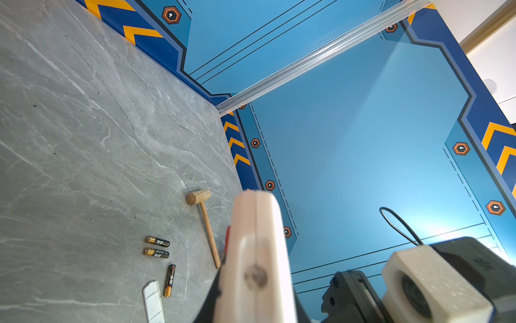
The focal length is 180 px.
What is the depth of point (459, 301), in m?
0.084
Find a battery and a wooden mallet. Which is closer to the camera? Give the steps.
Battery: at (151, 239), depth ≈ 29.7 cm
Wooden mallet: at (196, 197), depth ≈ 41.5 cm
Compare the depths: 29.7 < 41.5
Closer: battery
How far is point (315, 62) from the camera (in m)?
0.785
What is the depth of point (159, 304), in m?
0.280
